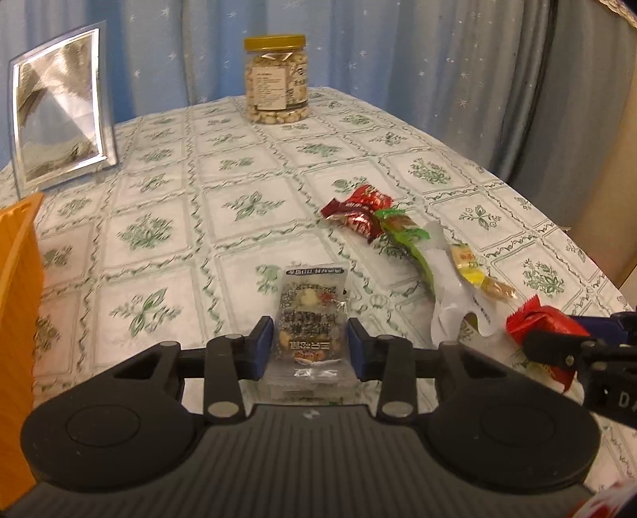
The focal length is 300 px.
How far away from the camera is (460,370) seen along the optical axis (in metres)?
0.073

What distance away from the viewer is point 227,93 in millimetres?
611

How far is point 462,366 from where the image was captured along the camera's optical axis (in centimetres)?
7.4

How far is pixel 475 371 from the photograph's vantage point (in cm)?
7.6

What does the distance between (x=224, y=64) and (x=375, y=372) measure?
71.1cm

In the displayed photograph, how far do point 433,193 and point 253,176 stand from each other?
18.6cm

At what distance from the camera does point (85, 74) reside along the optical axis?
243mm

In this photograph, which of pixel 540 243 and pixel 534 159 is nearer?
pixel 540 243

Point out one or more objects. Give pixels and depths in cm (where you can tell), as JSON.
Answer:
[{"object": "orange basket", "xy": [18, 319]}, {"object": "clear nut-bar packet", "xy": [313, 319]}, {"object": "dark red wrapper", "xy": [358, 210], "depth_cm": 23.6}]

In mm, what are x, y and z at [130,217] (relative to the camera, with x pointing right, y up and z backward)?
(-171, 33, -244)

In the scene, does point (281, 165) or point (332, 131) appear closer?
point (281, 165)

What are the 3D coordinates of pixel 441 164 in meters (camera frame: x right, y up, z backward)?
(0.162, 0.108, -0.331)

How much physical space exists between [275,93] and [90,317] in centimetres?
36.9

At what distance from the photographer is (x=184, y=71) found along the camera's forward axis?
512 mm

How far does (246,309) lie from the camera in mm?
181

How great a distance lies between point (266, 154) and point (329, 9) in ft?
1.584

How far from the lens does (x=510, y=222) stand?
0.258 meters

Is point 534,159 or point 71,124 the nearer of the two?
point 71,124
